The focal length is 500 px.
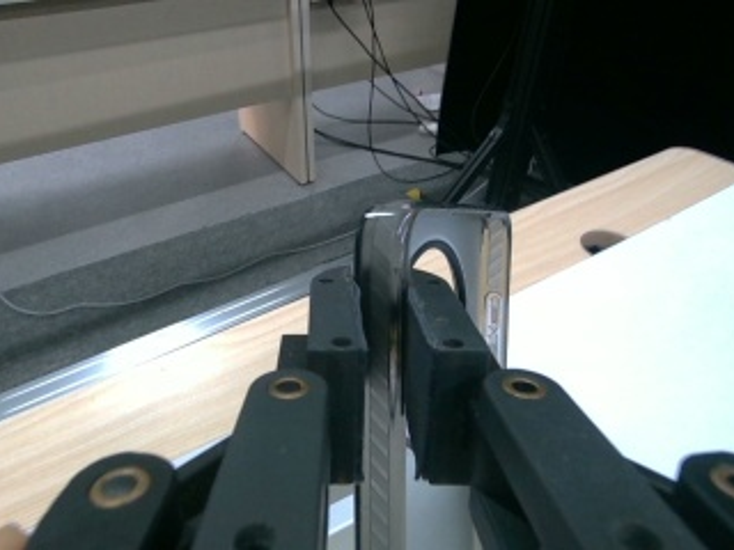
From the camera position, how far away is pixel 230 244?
1541mm

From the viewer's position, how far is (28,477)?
0.283 meters

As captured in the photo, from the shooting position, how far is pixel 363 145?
6.635 ft

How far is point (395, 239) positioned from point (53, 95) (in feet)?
4.771

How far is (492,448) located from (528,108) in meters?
1.481

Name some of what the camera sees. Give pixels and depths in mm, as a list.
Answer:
- case (388, 379): 102 mm

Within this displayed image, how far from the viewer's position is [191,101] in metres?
1.424

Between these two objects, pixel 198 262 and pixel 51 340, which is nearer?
pixel 51 340

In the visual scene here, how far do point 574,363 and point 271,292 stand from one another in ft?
3.637

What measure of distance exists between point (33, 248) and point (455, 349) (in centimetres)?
179.2

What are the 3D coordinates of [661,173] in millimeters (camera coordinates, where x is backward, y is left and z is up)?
(-569, -324, 113)

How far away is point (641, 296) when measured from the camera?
1.257ft

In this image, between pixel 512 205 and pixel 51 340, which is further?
pixel 512 205

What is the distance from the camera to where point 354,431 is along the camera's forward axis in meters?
0.082

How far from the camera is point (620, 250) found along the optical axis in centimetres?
42.5

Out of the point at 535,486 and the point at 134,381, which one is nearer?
the point at 535,486

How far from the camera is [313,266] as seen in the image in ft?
4.818

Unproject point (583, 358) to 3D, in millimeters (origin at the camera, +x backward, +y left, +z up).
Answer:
(-336, -142, -55)
